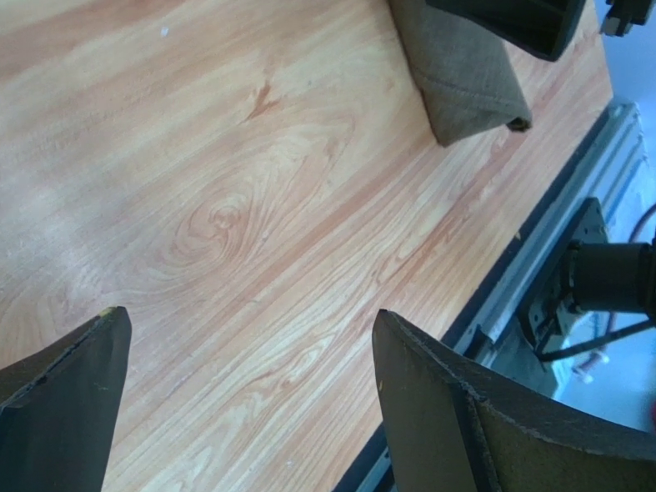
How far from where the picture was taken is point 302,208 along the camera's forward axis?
0.292m

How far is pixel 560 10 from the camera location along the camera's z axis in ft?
0.849

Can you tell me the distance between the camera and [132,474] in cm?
21.3

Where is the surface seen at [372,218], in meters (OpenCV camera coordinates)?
(0.025, -0.016, 0.335)

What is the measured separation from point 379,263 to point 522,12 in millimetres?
152

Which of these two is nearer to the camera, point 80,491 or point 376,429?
point 80,491

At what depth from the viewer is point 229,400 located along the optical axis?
0.252 m

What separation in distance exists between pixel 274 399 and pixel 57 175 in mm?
151

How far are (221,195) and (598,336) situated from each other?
0.477 meters

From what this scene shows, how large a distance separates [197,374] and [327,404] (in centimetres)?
9.1

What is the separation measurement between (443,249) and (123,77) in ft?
0.833

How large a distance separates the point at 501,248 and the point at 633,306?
130mm

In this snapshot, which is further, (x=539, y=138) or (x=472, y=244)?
(x=539, y=138)

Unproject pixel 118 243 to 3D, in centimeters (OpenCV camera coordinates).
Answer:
(-8.5, -0.1, 21.1)

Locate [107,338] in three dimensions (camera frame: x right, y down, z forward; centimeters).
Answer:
(-5.1, 2.1, 11.9)

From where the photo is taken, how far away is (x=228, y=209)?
254 mm

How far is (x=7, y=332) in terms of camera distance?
0.178m

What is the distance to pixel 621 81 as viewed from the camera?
0.701 m

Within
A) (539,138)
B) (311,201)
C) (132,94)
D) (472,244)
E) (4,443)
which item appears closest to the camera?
(4,443)

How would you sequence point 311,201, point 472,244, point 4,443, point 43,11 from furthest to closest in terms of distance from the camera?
point 472,244
point 311,201
point 43,11
point 4,443

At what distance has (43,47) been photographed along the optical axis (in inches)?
7.49

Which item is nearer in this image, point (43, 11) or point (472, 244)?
point (43, 11)

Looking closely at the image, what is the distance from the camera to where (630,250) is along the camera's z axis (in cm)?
49.7
